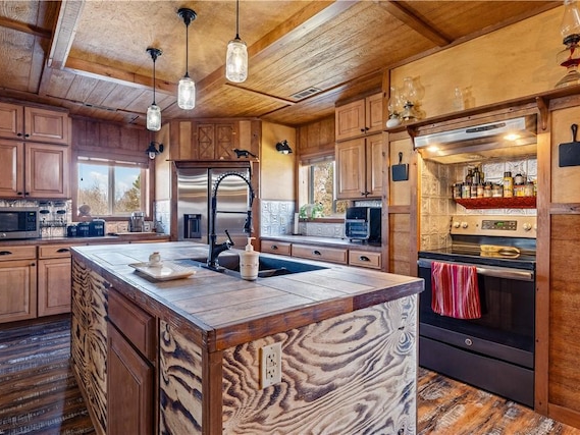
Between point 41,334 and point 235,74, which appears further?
point 41,334

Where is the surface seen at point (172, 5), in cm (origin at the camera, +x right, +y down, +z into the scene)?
(-76, -138, 227)

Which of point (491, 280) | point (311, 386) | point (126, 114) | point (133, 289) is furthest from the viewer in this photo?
point (126, 114)

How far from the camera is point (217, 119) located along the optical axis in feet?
15.1

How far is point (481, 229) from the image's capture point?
287 cm

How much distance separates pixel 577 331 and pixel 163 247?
2.80 meters

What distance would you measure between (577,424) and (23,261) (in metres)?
4.84

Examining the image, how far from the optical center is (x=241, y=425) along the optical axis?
99 cm

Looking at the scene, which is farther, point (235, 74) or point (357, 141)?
point (357, 141)

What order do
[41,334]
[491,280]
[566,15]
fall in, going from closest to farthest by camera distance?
[566,15] < [491,280] < [41,334]

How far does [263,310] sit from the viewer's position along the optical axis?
1.07m

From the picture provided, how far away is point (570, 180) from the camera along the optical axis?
2.05 m

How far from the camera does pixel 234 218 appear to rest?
15.4 feet

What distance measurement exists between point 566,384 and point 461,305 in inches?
26.9

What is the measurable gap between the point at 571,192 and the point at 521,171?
632mm

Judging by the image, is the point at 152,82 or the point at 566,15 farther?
the point at 152,82

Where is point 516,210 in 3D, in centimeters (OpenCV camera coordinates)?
(170, -5, 265)

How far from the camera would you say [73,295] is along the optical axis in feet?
8.65

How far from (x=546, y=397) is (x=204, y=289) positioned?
2.19 m

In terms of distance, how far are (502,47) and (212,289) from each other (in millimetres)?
2453

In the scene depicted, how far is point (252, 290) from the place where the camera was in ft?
4.35

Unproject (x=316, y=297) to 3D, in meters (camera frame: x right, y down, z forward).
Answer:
(0.09, 0.28, 1.21)

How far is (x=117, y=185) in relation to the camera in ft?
16.3
